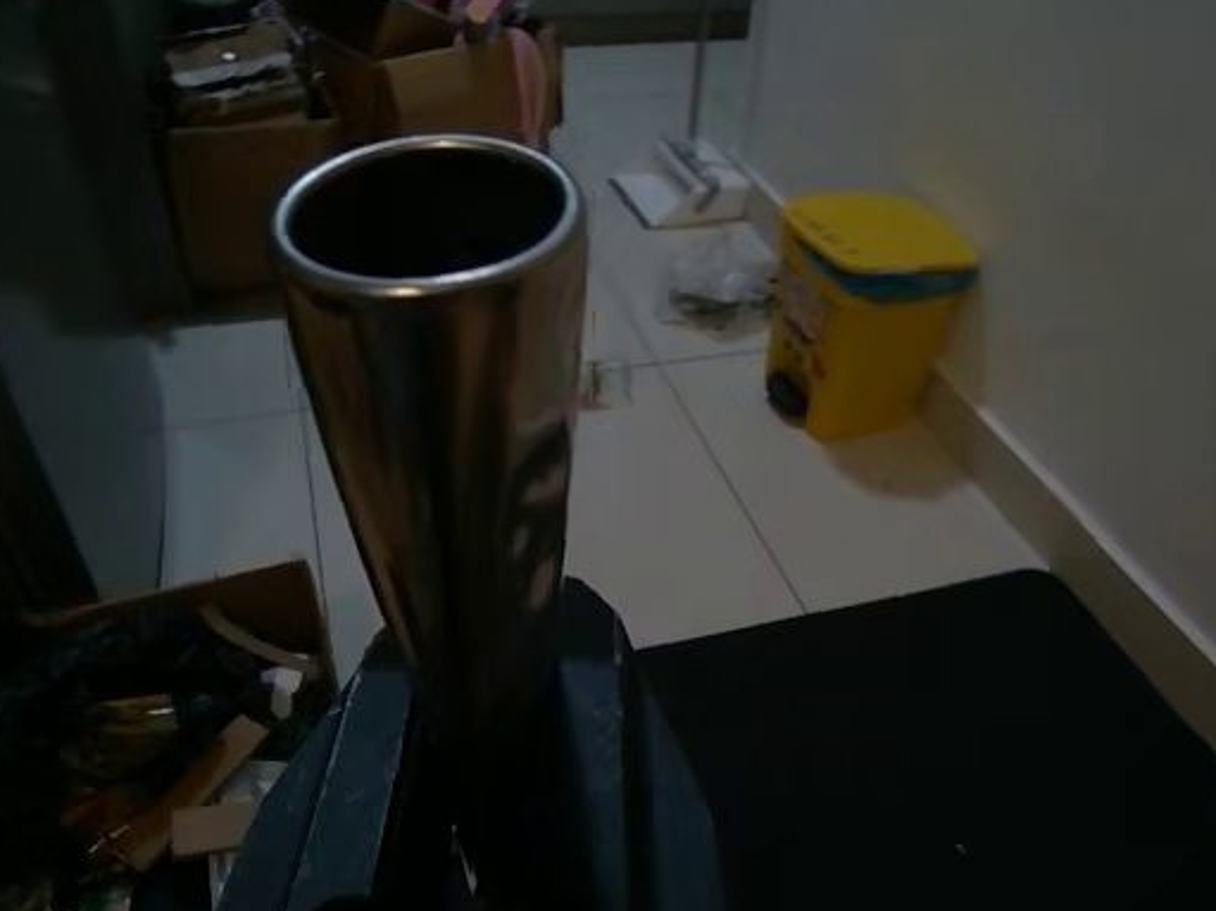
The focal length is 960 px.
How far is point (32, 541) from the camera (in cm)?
82.4
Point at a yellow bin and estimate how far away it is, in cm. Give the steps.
Location: (874, 274)
Endpoints: (778, 308), (946, 327)
Apparent size = sqrt((946 - 778)^2 + (327 - 308)^2) = 169 px
Real size: about 22.4 cm
Distance from the camera = focal length * real size / apparent size = 960 * 22.4 / 169 = 127.2 cm
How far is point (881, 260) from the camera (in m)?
1.196
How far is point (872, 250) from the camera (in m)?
1.210
